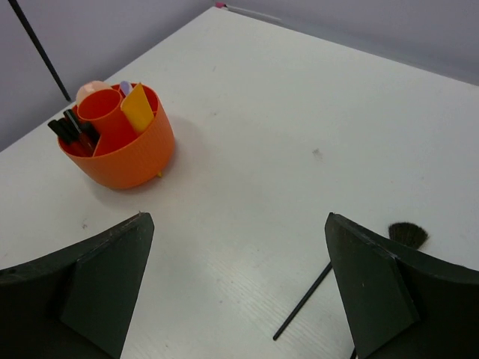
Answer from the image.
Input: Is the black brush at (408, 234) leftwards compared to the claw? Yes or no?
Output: No.
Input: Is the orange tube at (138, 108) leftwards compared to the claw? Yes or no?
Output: Yes.
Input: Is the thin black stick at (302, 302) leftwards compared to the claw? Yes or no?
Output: No.
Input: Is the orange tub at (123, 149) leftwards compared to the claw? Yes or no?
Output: Yes.
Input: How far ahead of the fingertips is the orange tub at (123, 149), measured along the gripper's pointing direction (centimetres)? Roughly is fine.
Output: 19 cm.
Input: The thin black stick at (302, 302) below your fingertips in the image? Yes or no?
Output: Yes.
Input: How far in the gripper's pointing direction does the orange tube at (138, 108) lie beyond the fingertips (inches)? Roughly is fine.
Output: 9 in.
